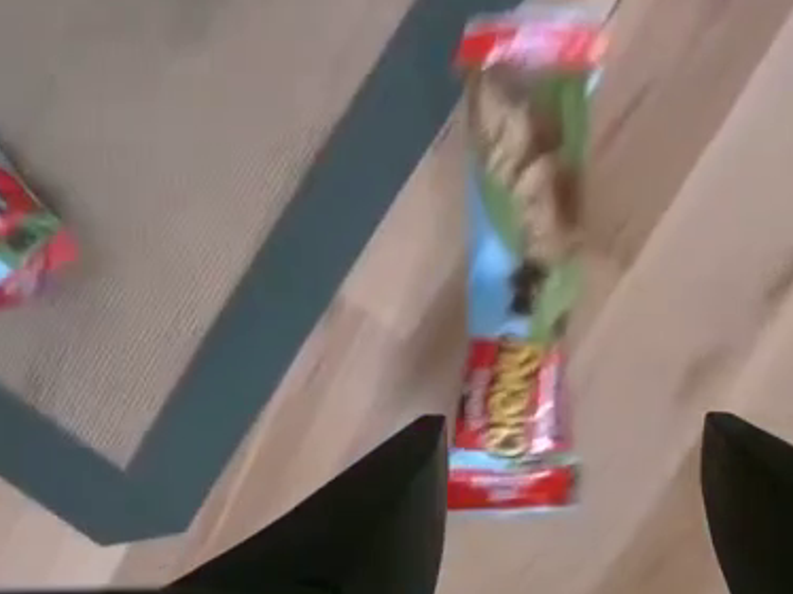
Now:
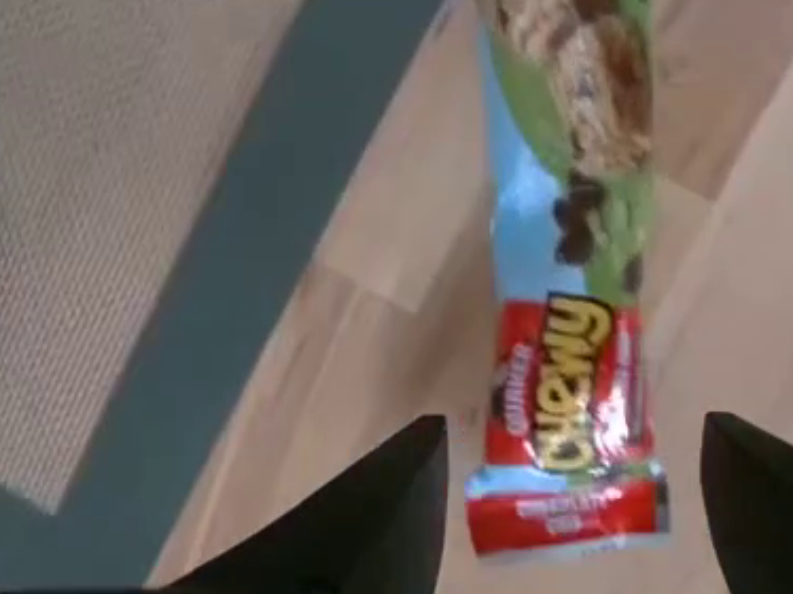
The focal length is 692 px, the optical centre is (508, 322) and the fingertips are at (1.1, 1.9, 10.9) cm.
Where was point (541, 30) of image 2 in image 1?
[510, 160]
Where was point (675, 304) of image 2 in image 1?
[588, 349]
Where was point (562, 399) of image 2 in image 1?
[507, 407]
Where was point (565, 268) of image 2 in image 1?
[514, 318]
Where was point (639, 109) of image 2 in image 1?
[574, 214]
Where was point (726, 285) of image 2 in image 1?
[624, 338]
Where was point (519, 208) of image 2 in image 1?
[486, 274]
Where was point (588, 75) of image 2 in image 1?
[539, 191]
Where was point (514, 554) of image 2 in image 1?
[465, 514]
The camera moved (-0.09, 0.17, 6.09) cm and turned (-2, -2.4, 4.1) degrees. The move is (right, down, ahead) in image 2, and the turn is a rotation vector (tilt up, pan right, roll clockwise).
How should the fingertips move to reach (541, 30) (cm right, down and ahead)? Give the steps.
Match in image 1: (510, 160)
Lens distortion: small
With the camera's turn undone = (510, 160) rotated by (2, 2.4, -4.1) degrees = (527, 133)
Parallax in y = 133 - 30 = 103 px
Pixels from centre = 133 - 322 = -189 px
Depth = (focal length * move down - pixels from centre * move ahead) / parallax = (692 * 0.17 - (-189) * 6.09) / 103 = (117.64 - (-1151.01)) / 103 = 1268.65 / 103 = 12.3 cm
Right of the camera = (x - centre x) * depth / focal length = (541 - 508) * 12.3 / 692 = 0.6 cm
Down from the camera = (y - centre y) * depth / focal length = (30 - 322) * 12.3 / 692 = -5.2 cm
From the fingertips = (right, down, depth) - fingertips = (0.6, -5.2, 12.3) - (1.1, 1.9, 10.9) = (-0.5, -7.1, 1.4) cm
Between the fingers? no
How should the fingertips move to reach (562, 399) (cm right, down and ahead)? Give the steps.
Match in image 1: (507, 407)
Lens distortion: small
With the camera's turn undone = (507, 407) rotated by (2, 2.4, -4.1) degrees = (541, 381)
Parallax in x = 541 - 562 = -21 px
Pixels from centre = 541 - 508 = 33 px
Depth = (focal length * move right - pixels from centre * move ahead) / parallax = (692 * (-0.09) - 33 * 6.09) / (-21) = (-62.28 - 200.97) / (-21) = -263.25 / (-21) = 12.5 cm
Right of the camera = (x - centre x) * depth / focal length = (562 - 508) * 12.5 / 692 = 1.0 cm
Down from the camera = (y - centre y) * depth / focal length = (399 - 322) * 12.5 / 692 = 1.4 cm
From the fingertips = (right, down, depth) - fingertips = (1.0, 1.4, 12.5) - (1.1, 1.9, 10.9) = (-0.1, -0.5, 1.6) cm
Between the fingers? no
